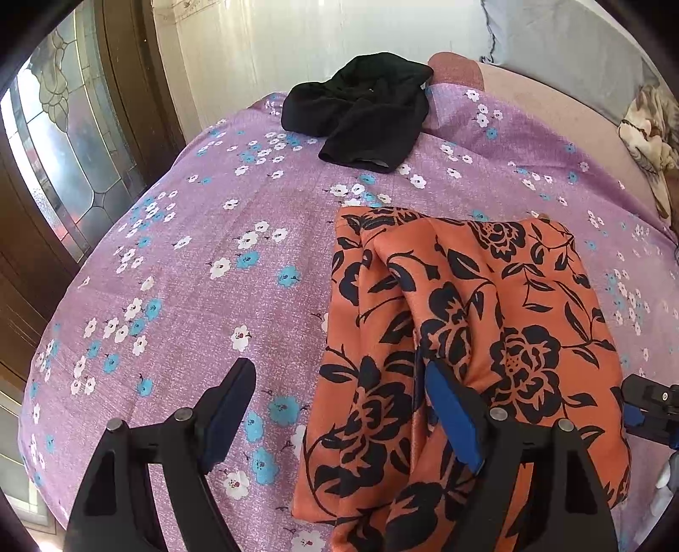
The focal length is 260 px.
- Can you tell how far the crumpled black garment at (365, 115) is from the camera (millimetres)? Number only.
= 329
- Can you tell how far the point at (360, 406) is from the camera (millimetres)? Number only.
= 120
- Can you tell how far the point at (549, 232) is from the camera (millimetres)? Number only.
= 186
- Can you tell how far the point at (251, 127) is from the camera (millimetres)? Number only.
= 460
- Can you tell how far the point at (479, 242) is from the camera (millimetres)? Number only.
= 186
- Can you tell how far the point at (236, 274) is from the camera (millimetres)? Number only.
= 232
